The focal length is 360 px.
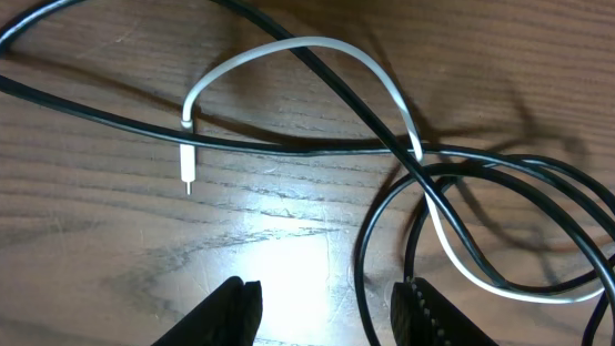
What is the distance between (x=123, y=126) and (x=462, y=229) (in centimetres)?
15.2

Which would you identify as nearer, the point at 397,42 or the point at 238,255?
the point at 397,42

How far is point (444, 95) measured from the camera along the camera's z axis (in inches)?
6.01

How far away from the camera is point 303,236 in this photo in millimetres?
171

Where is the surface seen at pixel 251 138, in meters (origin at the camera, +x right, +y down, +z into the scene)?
(-0.023, -0.015, 0.153)

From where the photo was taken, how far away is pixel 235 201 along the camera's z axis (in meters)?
0.162

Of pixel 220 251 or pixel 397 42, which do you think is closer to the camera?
pixel 397 42

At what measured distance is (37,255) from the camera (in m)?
0.164

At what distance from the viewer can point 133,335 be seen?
0.183 m

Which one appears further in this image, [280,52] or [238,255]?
[238,255]

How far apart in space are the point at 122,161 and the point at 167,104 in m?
0.031

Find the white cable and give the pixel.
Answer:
(310, 41)

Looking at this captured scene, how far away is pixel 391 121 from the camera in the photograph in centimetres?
15.5

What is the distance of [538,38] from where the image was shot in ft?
0.483

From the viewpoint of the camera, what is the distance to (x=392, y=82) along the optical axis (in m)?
0.149

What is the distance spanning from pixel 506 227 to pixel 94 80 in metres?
0.197

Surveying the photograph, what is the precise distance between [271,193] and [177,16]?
3.12 inches

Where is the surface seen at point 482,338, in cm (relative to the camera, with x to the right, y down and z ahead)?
(3.1, 2.9, 6.2)
